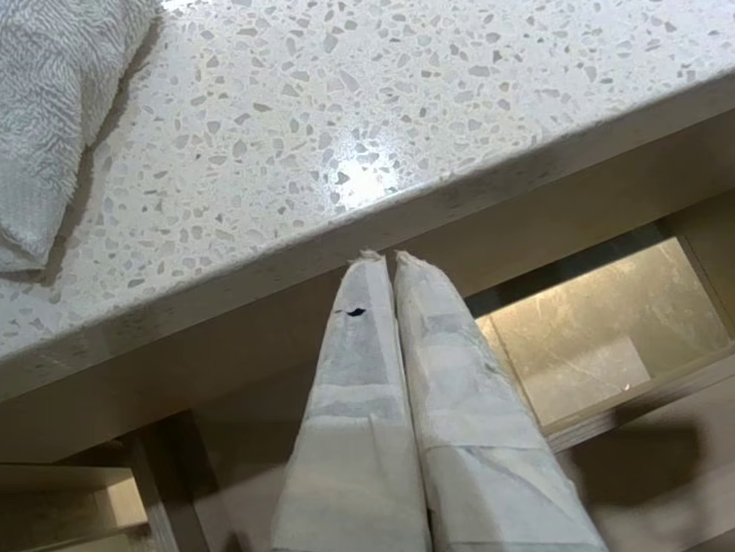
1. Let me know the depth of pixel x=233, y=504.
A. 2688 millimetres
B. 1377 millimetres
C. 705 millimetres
C. 705 millimetres
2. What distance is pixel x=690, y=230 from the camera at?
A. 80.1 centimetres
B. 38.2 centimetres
A. 80.1 centimetres
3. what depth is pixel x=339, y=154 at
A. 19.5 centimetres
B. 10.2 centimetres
A. 19.5 centimetres
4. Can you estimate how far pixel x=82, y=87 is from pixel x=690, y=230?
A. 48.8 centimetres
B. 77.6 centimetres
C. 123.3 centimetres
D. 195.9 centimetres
B. 77.6 centimetres
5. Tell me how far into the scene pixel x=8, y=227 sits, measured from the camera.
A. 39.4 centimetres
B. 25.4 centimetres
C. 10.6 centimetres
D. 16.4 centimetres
D. 16.4 centimetres
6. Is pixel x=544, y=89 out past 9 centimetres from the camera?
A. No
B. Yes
B. Yes
